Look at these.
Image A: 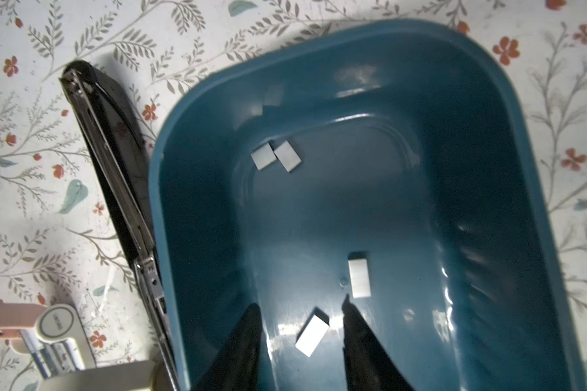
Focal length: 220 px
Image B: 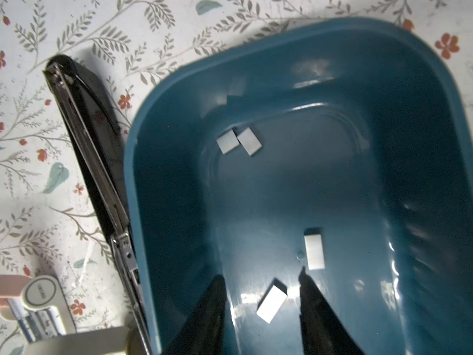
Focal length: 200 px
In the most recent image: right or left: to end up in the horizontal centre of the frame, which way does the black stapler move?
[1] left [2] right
[2]
